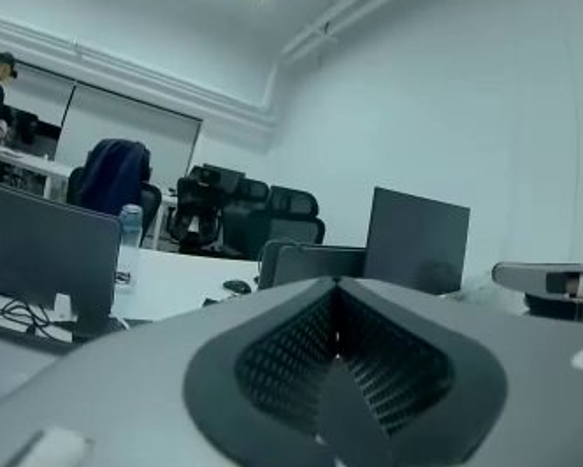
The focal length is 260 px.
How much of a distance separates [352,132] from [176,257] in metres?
1.680

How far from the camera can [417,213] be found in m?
0.814

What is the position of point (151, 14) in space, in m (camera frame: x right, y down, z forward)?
(-1.832, -2.453, 2.332)

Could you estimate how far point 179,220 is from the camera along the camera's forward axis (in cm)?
276.9

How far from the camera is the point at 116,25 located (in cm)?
222.5

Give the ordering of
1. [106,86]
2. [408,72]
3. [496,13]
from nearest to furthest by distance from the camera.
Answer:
[496,13], [408,72], [106,86]

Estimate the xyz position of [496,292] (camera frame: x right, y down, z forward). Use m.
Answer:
(0.770, 0.280, 0.885)

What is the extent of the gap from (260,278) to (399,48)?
6.654 feet

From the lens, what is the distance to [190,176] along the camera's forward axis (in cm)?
266.1

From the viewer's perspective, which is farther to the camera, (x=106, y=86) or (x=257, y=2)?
(x=106, y=86)

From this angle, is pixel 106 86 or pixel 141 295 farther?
pixel 106 86

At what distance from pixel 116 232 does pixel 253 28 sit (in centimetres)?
363.1

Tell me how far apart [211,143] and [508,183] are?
3.415 metres

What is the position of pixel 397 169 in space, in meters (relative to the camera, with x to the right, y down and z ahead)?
(0.711, -0.407, 1.645)

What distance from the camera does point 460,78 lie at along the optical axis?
1192 millimetres

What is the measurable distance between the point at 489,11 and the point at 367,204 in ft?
5.210

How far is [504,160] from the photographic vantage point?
3.328ft

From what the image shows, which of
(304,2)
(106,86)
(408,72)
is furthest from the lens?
(106,86)

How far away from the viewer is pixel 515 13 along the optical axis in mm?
807

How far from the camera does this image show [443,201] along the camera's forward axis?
4.397 feet

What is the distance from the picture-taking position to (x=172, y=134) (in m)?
3.293

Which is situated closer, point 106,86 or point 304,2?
point 304,2

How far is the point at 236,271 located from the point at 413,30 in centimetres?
210.7
